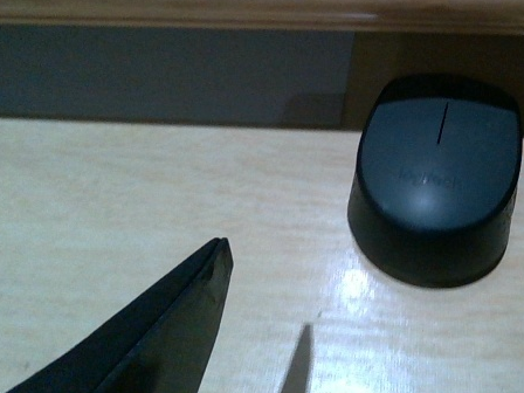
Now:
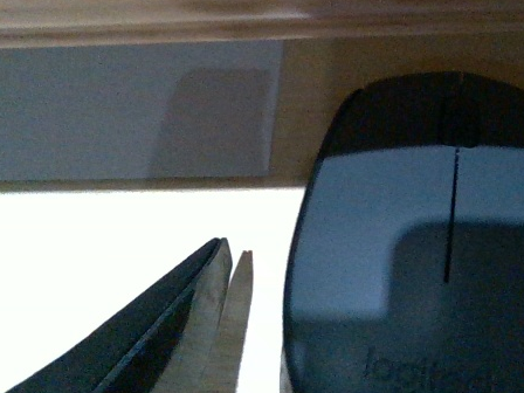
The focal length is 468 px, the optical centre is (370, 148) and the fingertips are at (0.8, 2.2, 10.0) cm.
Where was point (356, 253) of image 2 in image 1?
[395, 135]
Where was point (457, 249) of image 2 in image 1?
[444, 134]
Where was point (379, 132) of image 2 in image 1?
[406, 93]
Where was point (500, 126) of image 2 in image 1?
[472, 93]
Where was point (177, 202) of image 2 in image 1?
[292, 136]
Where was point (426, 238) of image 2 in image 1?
[429, 130]
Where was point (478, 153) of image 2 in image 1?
[459, 103]
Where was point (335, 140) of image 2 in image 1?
[383, 98]
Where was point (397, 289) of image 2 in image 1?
[414, 148]
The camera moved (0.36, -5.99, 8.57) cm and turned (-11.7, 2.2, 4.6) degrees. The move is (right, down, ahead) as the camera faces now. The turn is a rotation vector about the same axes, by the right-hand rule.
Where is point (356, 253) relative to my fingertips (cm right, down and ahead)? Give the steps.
Same point in image 1: (395, 135)
Lens distortion: small
With the camera's turn undone = (395, 135) rotated by (11.7, -2.2, -4.6) degrees = (372, 36)
Parallax in y = 36 − 253 = -217 px
Pixels from centre = 36 − 148 = -112 px
Depth = (focal length × move down − pixels from centre × move ahead) / parallax = (468 × (-5.99) − (-112) × 8.57) / (-217) = (-2803.32 − (-959.84)) / (-217) = -1843.48 / (-217) = 8.5 cm
Right of the camera = (x − centre x) × depth / focal length = (356 − 370) × 8.5 / 468 = -0.3 cm
Down from the camera = (y − centre y) × depth / focal length = (253 − 148) × 8.5 / 468 = 1.9 cm
From the fingertips = (right, down, depth) − fingertips = (-0.3, 1.9, 8.5) − (0.8, 2.2, 10.0) = (-1.1, -0.3, -1.5) cm
Between the fingers? maybe
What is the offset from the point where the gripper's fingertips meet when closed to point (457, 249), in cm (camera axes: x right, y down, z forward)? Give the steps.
Same point in image 1: (444, 134)
Lens distortion: small
With the camera's turn undone = (444, 134) rotated by (11.7, -2.2, -4.6) degrees = (422, 31)
Parallax in y = 31 − 249 = -218 px
Pixels from centre = 31 − 148 = -117 px
Depth = (focal length × move down − pixels from centre × move ahead) / parallax = (468 × (-5.99) − (-117) × 8.57) / (-218) = (-2803.32 − (-1002.69)) / (-218) = -1800.63 / (-218) = 8.3 cm
Right of the camera = (x − centre x) × depth / focal length = (457 − 370) × 8.3 / 468 = 1.5 cm
Down from the camera = (y − centre y) × depth / focal length = (249 − 148) × 8.3 / 468 = 1.8 cm
From the fingertips = (right, down, depth) − fingertips = (1.5, 1.8, 8.3) − (0.8, 2.2, 10.0) = (0.7, -0.4, -1.7) cm
Between the fingers? maybe
